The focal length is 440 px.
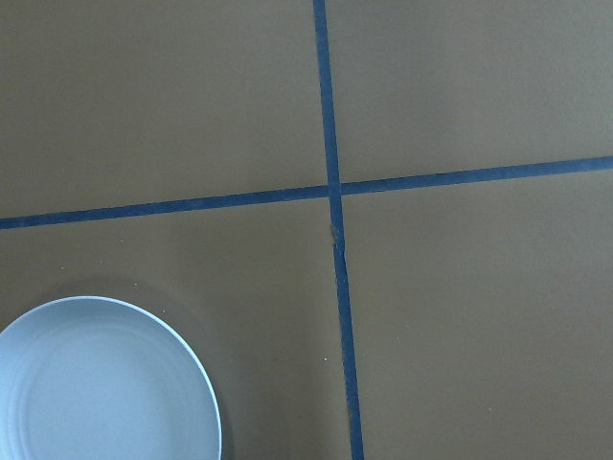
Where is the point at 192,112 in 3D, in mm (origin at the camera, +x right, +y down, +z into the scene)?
(-103, -104, 396)

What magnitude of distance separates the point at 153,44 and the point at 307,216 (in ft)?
0.692

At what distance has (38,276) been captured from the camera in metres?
0.407

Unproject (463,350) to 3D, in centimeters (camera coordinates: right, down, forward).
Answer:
(12.8, 10.0, 36.5)

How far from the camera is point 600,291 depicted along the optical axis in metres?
0.355

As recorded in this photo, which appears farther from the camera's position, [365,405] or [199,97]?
[199,97]

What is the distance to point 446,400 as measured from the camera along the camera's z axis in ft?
1.196

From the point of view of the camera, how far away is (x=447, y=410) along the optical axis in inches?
14.34

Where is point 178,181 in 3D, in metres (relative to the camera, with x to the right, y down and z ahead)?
(-0.115, -0.042, 0.395)

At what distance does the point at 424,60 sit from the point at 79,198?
1.081ft

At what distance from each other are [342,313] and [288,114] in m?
0.178

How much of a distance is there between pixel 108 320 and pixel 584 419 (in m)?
0.404

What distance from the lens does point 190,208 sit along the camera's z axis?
1.290 ft

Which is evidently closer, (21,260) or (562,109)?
(562,109)

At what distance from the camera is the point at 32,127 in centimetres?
41.2

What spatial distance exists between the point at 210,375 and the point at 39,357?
15.5cm

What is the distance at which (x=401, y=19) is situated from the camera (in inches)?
14.92

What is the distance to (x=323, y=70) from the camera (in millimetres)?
385

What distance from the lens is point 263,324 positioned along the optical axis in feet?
1.256

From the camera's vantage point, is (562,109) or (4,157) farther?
(4,157)

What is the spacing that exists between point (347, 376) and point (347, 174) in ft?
0.560
